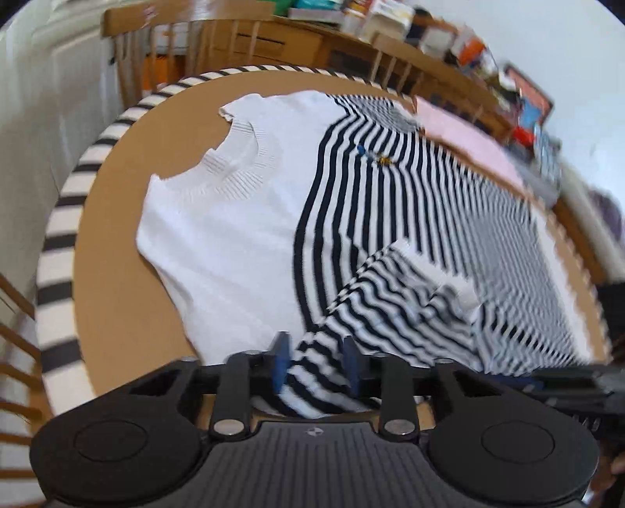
Relative to the camera, the spot at pixel column 261, row 163 sits at a depth of 25.3 cm.
Out of the spot at pixel column 380, row 451 and the spot at pixel column 228, row 391, closest to the camera is the spot at pixel column 380, row 451.
From the camera's viewpoint, the farther of the spot at pixel column 86, row 168 and the spot at pixel column 449, row 161 is the spot at pixel column 449, row 161.
The vector from the spot at pixel column 261, row 163 to the spot at pixel column 436, row 306 has a length of 19.4 cm.
Out of the spot at pixel column 436, row 306 and the spot at pixel column 539, row 327, closest to the camera is the spot at pixel column 436, row 306.
